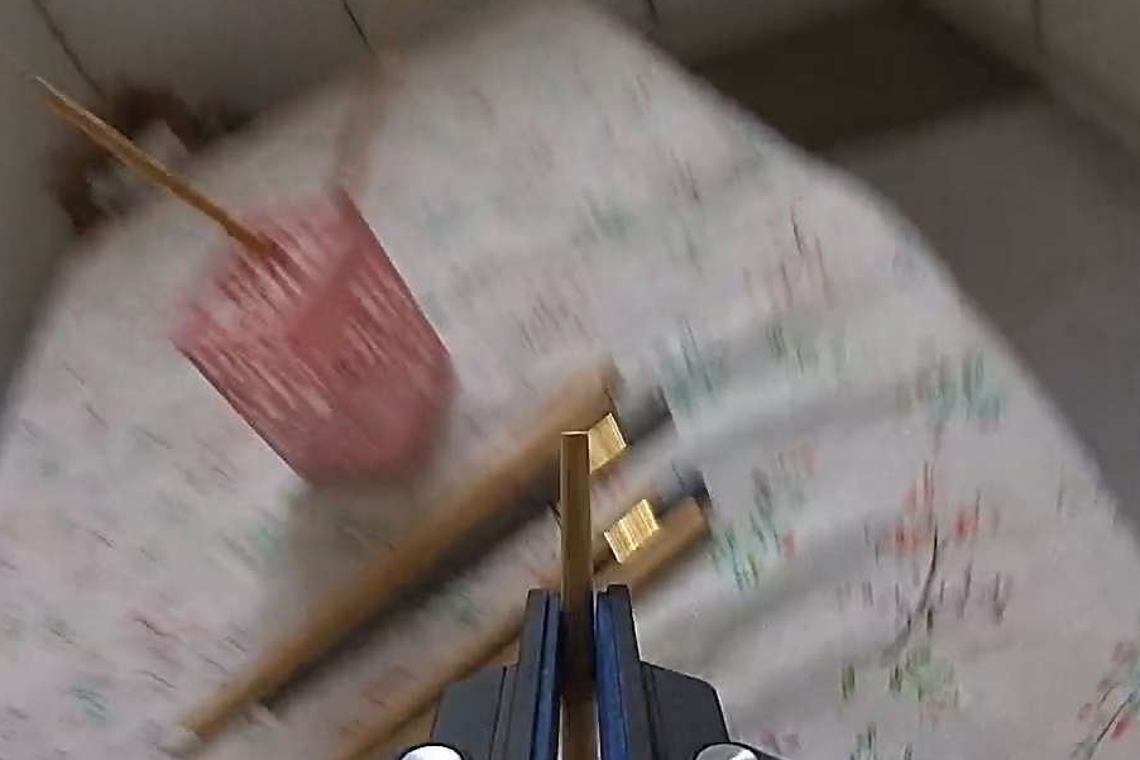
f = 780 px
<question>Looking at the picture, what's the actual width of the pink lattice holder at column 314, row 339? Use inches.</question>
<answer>3.7 in or so.</answer>
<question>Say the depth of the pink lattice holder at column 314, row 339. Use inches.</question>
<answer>I'd estimate 11.1 in.</answer>
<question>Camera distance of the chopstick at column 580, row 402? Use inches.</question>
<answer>12.7 in.</answer>
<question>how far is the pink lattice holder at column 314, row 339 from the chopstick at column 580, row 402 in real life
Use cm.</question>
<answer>Roughly 11.1 cm in a straight line.</answer>
